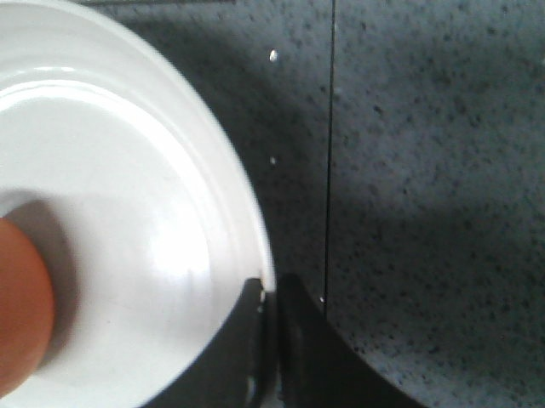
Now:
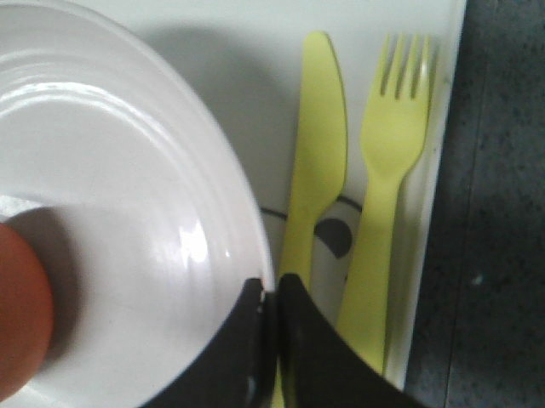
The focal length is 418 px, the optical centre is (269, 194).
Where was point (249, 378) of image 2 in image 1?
on the gripper
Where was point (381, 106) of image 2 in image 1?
out of view
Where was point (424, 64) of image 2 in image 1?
out of view
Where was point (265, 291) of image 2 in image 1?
on the gripper
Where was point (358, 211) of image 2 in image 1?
out of view
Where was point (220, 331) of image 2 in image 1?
on the gripper
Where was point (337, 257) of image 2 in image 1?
out of view
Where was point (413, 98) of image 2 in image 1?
out of view
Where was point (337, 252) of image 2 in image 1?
out of view
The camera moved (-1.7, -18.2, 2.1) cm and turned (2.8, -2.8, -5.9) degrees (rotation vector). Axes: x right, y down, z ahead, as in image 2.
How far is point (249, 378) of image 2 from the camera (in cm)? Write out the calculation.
Match in image 1: it moves with the camera, so can't triangulate
Estimated depth: about 6.9 cm
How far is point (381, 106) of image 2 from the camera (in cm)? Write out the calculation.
Match in image 1: out of view, so can't triangulate
Estimated depth: about 17.5 cm
